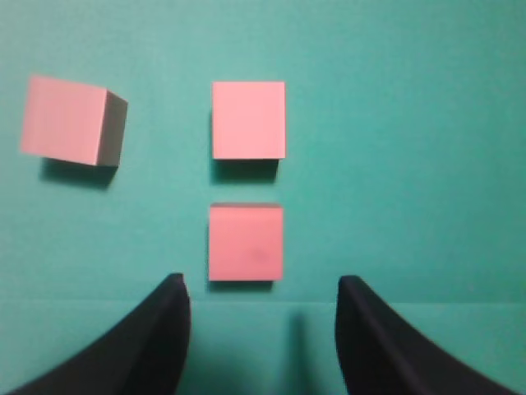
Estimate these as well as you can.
Question: The pinkish-red cube seen at (245, 246): how wide? In cm, please. Return JSON.
Answer: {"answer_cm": 3.0}

